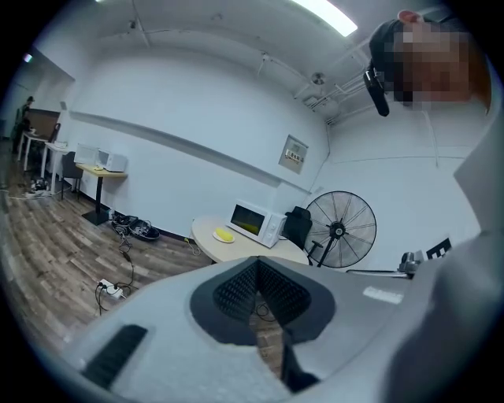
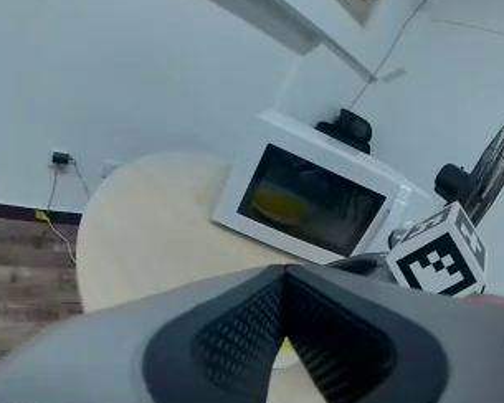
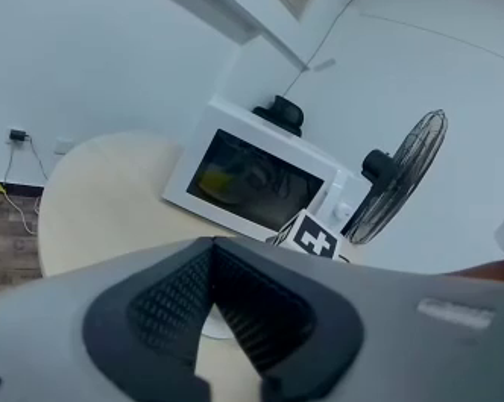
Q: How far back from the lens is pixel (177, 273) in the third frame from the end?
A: 106 centimetres
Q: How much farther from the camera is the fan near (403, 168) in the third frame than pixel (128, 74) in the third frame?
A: 15 centimetres
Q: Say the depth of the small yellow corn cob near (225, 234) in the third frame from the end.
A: 75 centimetres
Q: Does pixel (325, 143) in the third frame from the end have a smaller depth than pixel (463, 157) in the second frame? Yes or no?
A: no
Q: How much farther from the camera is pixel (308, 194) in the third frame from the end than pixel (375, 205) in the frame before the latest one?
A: 161 centimetres
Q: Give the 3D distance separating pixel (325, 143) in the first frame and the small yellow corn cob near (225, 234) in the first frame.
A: 244 centimetres
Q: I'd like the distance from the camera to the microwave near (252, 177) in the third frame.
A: 51 centimetres
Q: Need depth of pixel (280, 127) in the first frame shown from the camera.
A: 172 centimetres
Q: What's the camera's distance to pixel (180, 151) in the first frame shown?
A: 151 centimetres
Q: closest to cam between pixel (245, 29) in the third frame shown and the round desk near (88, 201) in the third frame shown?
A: the round desk near (88, 201) in the third frame shown
